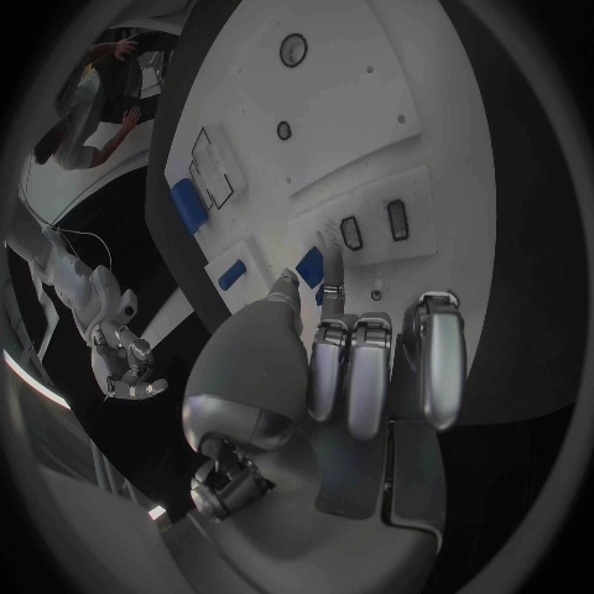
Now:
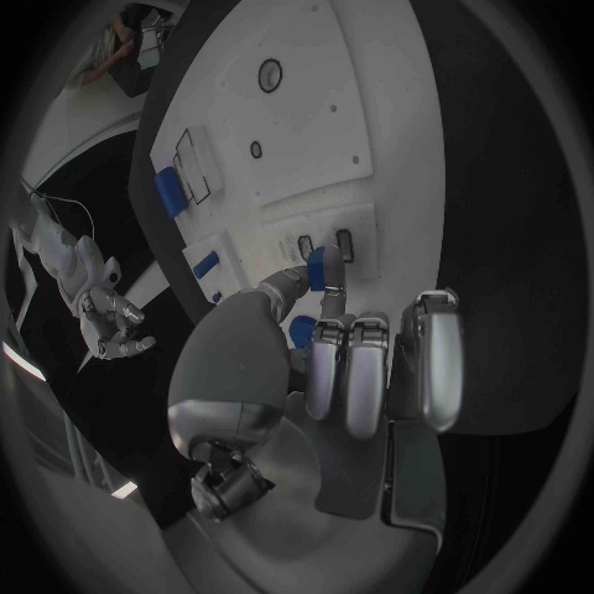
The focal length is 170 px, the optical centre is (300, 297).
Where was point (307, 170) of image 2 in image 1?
[347, 139]
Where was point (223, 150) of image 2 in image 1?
[244, 143]
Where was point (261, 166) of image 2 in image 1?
[291, 148]
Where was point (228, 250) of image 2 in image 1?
[255, 256]
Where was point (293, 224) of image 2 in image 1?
[334, 207]
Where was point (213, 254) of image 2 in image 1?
[238, 263]
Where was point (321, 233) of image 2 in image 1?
[368, 210]
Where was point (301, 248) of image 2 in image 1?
[344, 233]
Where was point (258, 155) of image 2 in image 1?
[286, 136]
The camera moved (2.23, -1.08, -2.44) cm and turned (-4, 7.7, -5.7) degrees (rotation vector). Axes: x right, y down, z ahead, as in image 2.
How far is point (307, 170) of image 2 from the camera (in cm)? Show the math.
In image 1: (347, 139)
Lens distortion: too large to triangulate
Depth by eye ~ 11.3 cm
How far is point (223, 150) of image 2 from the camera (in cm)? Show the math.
In image 1: (244, 143)
Lens distortion: too large to triangulate
Depth by eye ~ 14.3 cm
